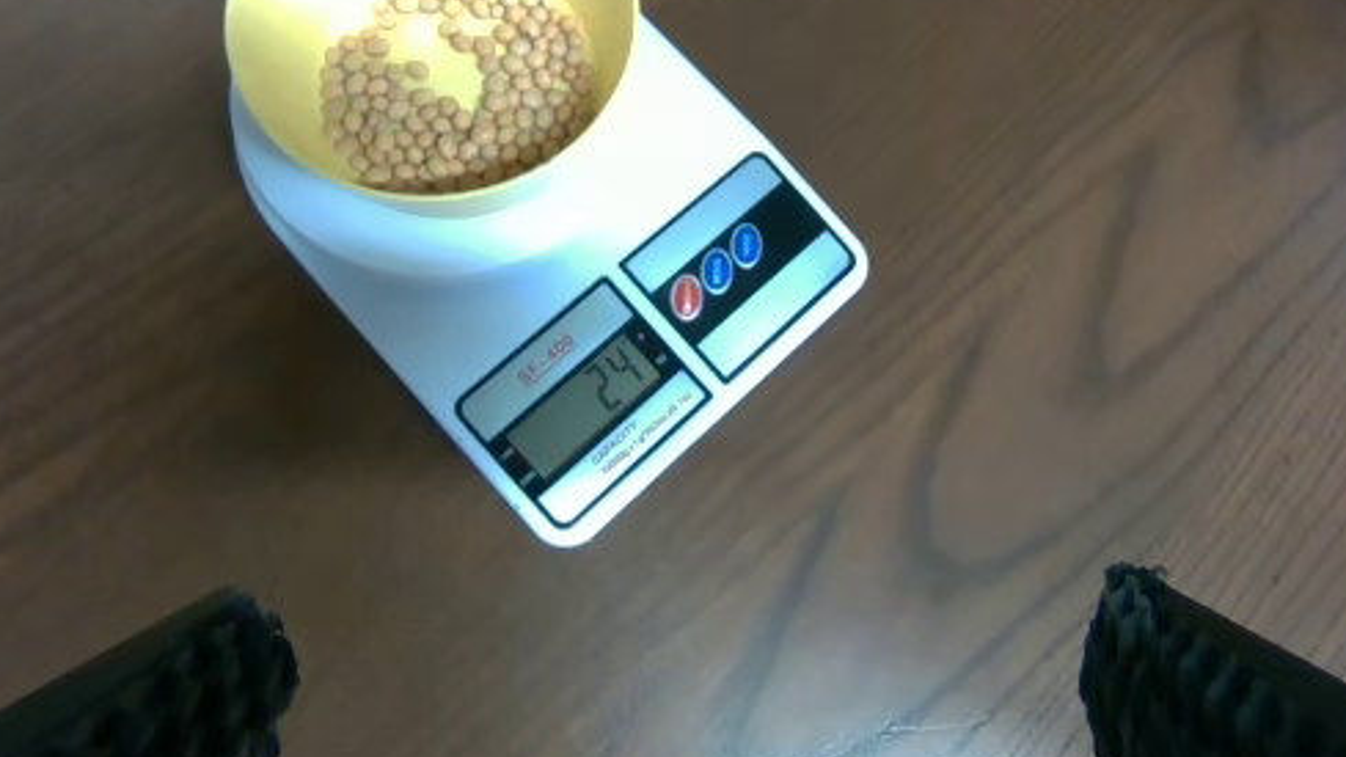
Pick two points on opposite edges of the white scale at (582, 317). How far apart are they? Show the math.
Actual size: about 15.1 cm
Edges: (374, 349), (691, 67)
Size in the image = sqrt((691 - 374)^2 + (349 - 67)^2) = 424 px
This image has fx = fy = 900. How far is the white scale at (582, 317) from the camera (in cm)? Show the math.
Depth = focal length * actual size / size in the image = 900 * 15.1 / 424 = 32.1 cm
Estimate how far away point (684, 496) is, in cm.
31.0
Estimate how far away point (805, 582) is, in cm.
30.5
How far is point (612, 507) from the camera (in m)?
0.29
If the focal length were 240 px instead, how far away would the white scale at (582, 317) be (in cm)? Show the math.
Depth = focal length * actual size / size in the image = 240 * 15.1 / 424 = 8.5 cm
